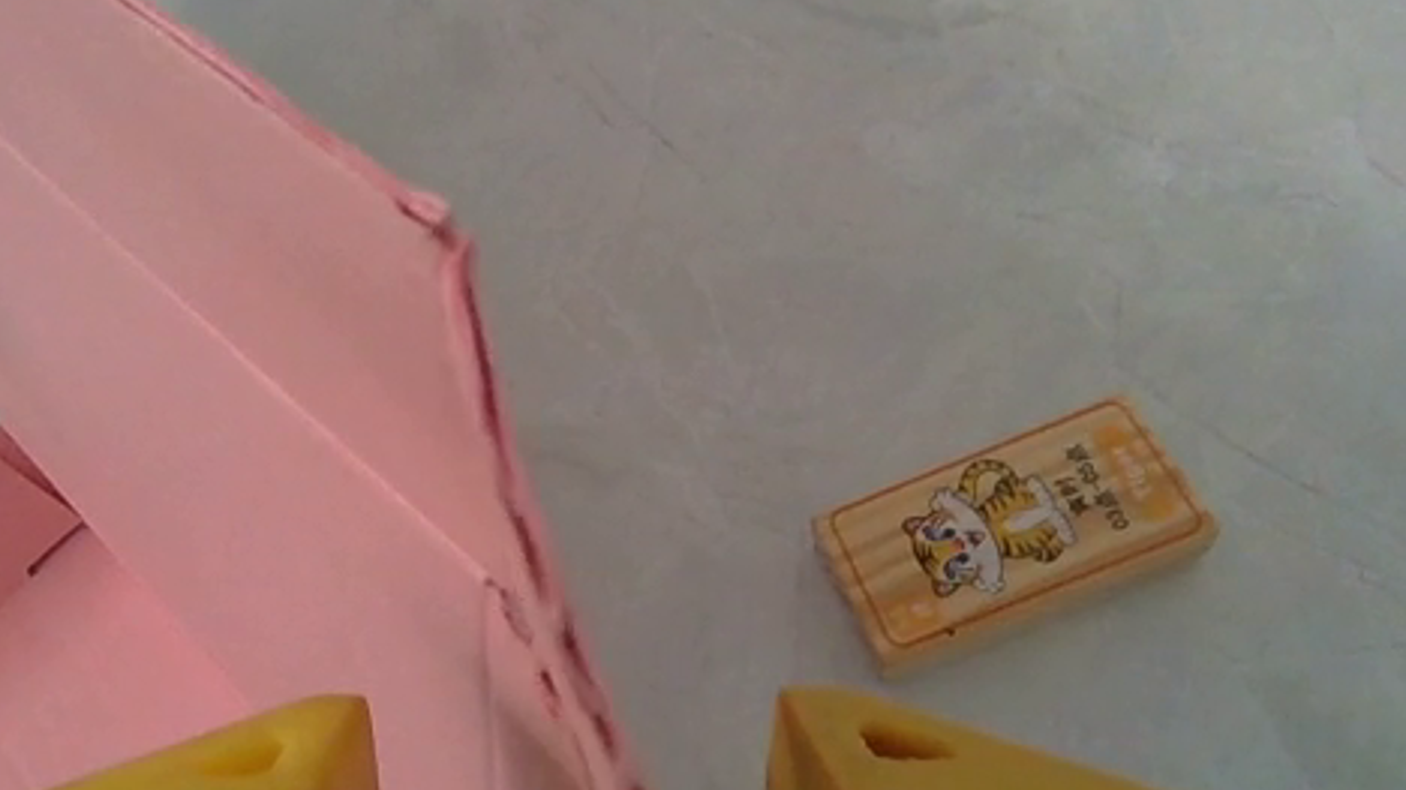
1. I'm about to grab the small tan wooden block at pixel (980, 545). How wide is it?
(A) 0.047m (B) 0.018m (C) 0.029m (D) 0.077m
C
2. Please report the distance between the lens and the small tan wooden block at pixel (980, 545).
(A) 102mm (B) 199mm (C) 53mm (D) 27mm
B
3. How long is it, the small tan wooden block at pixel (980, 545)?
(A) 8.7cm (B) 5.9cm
B
